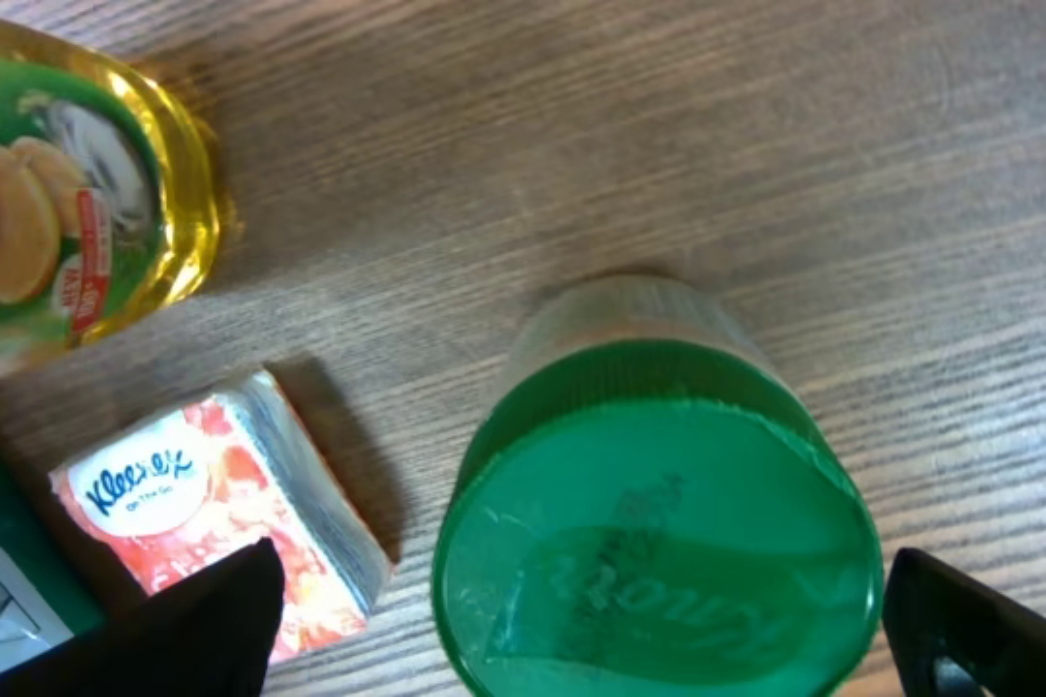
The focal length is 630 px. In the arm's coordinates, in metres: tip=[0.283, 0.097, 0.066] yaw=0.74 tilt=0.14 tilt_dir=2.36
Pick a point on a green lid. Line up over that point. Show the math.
Green lid: pixel (659, 552)
Where the gripper would land: (581, 577)
Offset right in the picture ≈ 0.011 m
Offset up in the picture ≈ 0.009 m
Picture right, in the arm's axes = (cos(yaw), sin(yaw)) = (cos(0.74), sin(0.74)) = (0.738, 0.674)
Picture up, in the arm's axes = (-sin(yaw), cos(yaw)) = (-0.674, 0.738)
Move = offset right × picture right + offset up × picture up = 0.011 × (0.738, 0.674) + 0.009 × (-0.674, 0.738) = (0.002, 0.014) m
Target = tip + move = (0.283, 0.097) + (0.002, 0.014) = (0.285, 0.111) m
Length of the move = √(0.002² + 0.014²) = 0.014 m
Lined up before moving (within 0.02 m)? 0.014 < 0.02, so yes
